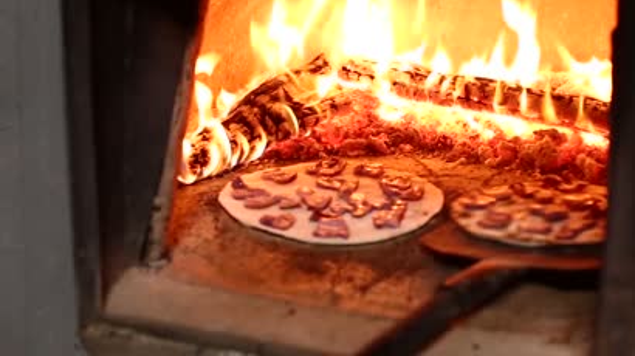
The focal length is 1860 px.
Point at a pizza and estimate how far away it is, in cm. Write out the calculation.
Location: (332, 201)
Opposite edges: (219, 200), (442, 203)
Apparent size = √((442 − 219)² + (203 − 200)²) = 223 px
True size ≈ 28.0 cm
Depth = focal length × true size / apparent size = 1860 × 28.0 / 223 = 233.5 cm
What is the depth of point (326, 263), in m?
2.220
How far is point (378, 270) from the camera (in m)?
2.206
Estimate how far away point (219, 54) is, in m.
2.481
